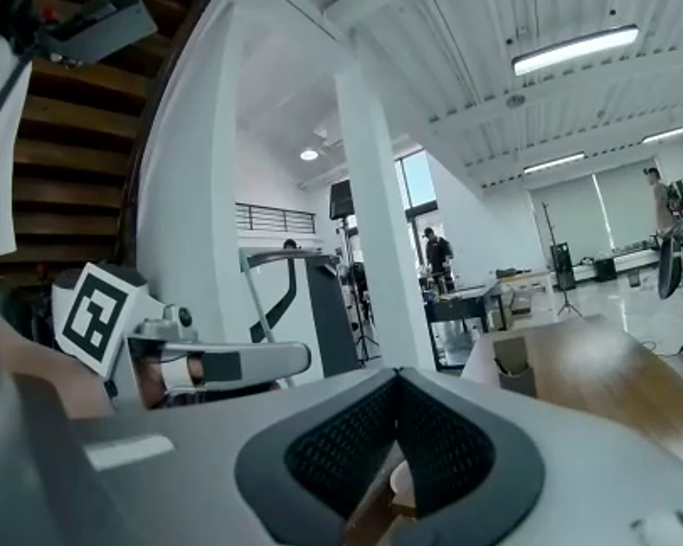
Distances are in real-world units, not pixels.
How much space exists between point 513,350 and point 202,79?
1.701 m

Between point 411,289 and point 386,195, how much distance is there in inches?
21.98

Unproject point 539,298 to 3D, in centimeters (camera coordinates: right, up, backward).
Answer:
(397.4, -62.7, -417.9)

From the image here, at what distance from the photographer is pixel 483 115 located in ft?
7.272

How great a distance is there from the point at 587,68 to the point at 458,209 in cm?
373.4

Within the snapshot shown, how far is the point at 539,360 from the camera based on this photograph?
659mm

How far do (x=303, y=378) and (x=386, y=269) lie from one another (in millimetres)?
731

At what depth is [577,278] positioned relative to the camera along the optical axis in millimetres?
3697

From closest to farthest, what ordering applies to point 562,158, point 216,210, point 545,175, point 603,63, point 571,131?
point 216,210 → point 603,63 → point 571,131 → point 562,158 → point 545,175

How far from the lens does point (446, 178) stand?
5.033 m

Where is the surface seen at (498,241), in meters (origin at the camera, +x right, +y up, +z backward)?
(3.176, 0.609, -4.454)

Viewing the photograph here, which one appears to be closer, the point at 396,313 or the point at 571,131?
the point at 396,313

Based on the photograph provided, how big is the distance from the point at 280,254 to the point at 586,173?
5520 mm

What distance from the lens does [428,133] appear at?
8.474ft

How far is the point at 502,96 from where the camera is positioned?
2.035 meters

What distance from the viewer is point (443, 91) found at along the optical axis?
2113 millimetres

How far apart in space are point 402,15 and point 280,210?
22.693 feet

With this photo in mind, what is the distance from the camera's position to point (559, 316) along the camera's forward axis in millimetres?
2684

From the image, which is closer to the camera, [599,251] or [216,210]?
[216,210]

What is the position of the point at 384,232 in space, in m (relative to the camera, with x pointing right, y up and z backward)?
(0.237, 0.226, -1.391)

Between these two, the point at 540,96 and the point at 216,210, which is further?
the point at 540,96

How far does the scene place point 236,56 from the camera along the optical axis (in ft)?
3.103

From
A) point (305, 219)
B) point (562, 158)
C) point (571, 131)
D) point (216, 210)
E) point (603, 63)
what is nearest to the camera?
point (216, 210)
